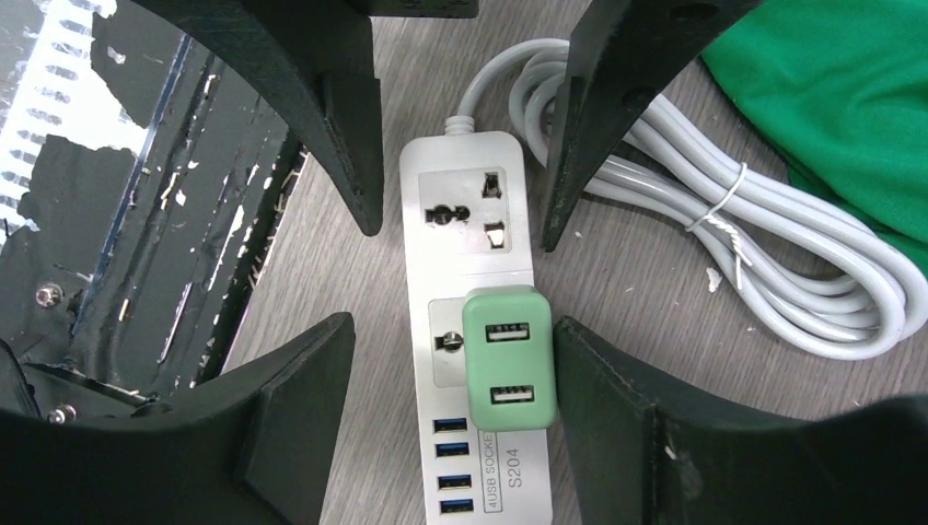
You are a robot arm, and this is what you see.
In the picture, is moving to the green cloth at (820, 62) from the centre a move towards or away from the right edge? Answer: Towards
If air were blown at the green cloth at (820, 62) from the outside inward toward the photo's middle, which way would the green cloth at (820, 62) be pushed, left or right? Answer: Left
